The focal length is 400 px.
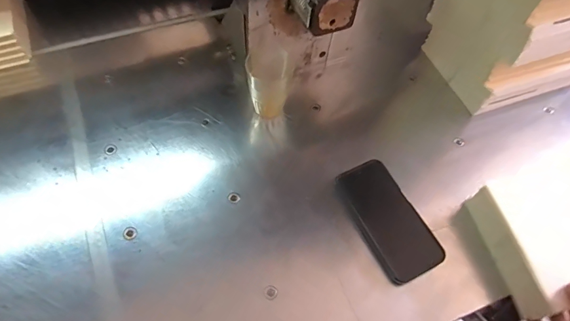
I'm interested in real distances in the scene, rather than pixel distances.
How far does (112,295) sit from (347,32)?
19.56 inches

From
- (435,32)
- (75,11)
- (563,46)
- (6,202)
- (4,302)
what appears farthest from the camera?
(6,202)

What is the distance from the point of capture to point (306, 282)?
1.613 ft

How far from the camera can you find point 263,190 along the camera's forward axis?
0.549 m

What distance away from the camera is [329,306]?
48.0 centimetres

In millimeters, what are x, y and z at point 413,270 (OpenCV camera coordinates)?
(162, 140, 507)

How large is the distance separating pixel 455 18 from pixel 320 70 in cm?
22.1

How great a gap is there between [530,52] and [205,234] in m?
0.482

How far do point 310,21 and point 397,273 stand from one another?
33.4cm

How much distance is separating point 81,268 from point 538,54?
642 millimetres

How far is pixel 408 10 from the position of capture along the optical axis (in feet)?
2.078

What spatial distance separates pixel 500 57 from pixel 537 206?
1.371 meters

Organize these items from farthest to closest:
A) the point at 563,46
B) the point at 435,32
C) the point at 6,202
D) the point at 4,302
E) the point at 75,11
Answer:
the point at 6,202 > the point at 75,11 > the point at 435,32 > the point at 563,46 > the point at 4,302

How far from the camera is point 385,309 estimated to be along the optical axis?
0.482m

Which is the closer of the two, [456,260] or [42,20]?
[456,260]

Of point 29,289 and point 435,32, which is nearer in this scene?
point 29,289

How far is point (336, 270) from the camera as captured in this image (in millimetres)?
501

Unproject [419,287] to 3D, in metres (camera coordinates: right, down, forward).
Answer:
(0.167, 0.158, 0.497)

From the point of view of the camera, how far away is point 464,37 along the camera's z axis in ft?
1.971

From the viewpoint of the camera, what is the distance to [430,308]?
18.98 inches

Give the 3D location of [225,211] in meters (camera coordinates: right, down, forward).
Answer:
(-0.079, 0.069, 0.534)

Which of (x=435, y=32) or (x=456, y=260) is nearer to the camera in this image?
(x=456, y=260)

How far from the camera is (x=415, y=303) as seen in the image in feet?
1.597
